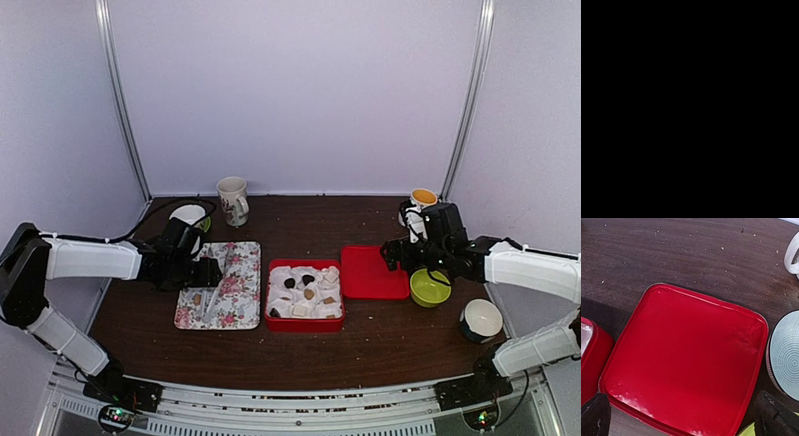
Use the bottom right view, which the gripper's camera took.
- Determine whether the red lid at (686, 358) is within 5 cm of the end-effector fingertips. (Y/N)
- N
